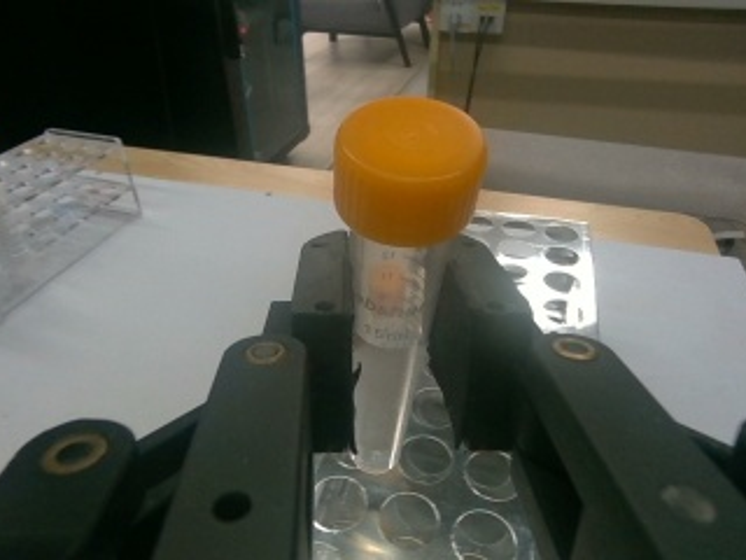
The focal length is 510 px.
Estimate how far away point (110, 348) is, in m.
0.327
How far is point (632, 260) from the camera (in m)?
0.392
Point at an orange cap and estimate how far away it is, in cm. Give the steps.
Position in the image: (411, 152)
Edge pixels: (410, 99), (410, 246)
Apparent size = 246 - 99 = 147 px
Real size ~ 1.8 cm
Distance = focal length * real size / apparent size = 510 * 1.8 / 147 = 6.2 cm
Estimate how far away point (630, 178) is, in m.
1.955
